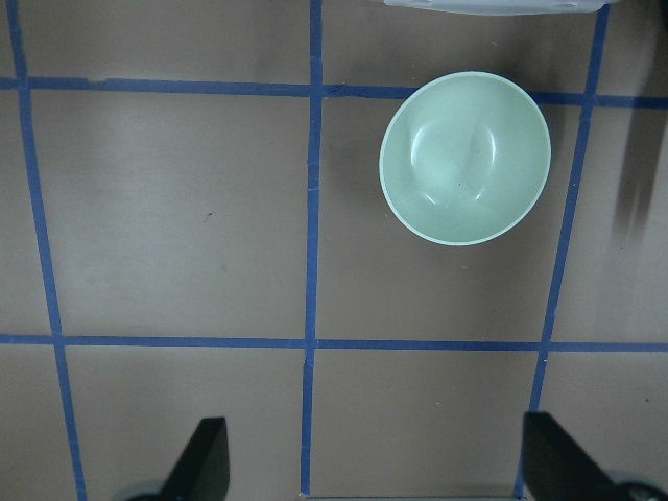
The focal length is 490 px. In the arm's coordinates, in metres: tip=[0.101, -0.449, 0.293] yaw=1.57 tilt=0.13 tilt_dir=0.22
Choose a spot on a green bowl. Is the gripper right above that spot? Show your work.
Green bowl: pixel (464, 150)
Going straight down, the gripper lands at: (340, 237)
Offset right in the image ~ 0.113 m
Offset up in the image ~ 0.077 m
Image right, in the arm's axes = (cos(yaw), sin(yaw)) = (cos(1.57), sin(1.57)) = (0.001, 1.000)
Image up, in the arm's axes = (-sin(yaw), cos(yaw)) = (-1.000, 0.001)
Move = offset right * image right + offset up * image up = 0.113 * (0.001, 1.000) + 0.077 * (-1.000, 0.001) = (-0.077, 0.113) m
Goal = tip + move = (0.101, -0.449) + (-0.077, 0.113) = (0.024, -0.336) m
Distance to move = sqrt((-0.077)**2 + 0.113**2) = 0.137 m
Lined up (within 0.02 m)? 0.137 >= 0.02, so no
